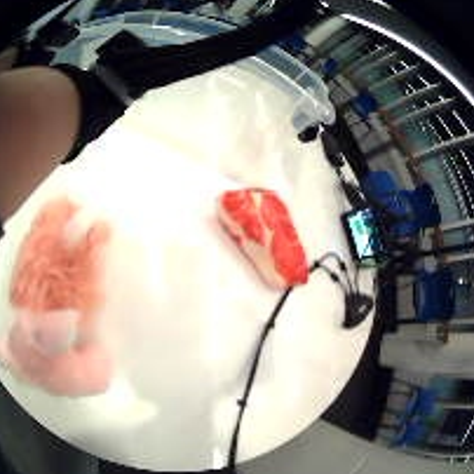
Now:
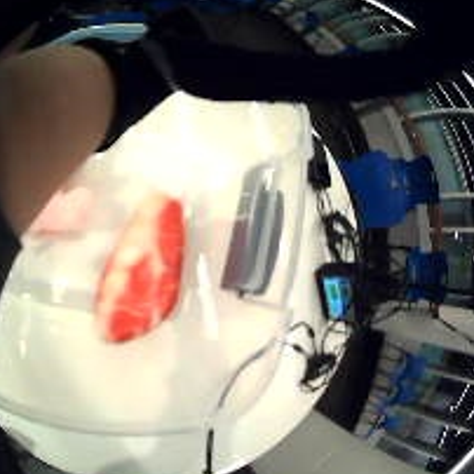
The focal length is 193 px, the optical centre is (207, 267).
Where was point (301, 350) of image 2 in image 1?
[338, 281]
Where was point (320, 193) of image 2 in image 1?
[334, 168]
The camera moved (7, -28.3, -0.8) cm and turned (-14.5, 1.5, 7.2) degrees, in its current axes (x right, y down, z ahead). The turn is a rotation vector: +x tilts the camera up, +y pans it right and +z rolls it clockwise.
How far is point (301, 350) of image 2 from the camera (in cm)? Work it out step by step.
In image 1: (338, 281)
Lens distortion: too large to triangulate
Depth: about 36.9 cm
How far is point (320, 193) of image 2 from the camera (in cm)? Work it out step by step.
In image 1: (334, 168)
Lens distortion: too large to triangulate
Depth: about 37.4 cm
